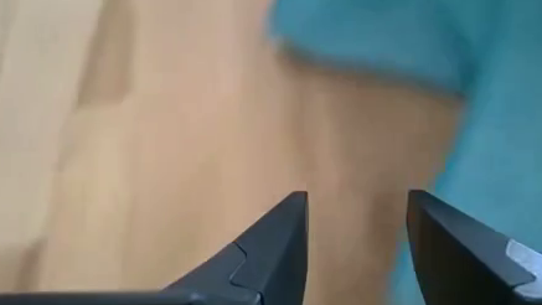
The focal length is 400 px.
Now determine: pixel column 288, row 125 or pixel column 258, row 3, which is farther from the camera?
pixel column 258, row 3
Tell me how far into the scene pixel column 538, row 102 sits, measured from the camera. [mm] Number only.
153
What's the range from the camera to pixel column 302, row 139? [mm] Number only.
183
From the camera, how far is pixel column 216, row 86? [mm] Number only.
205
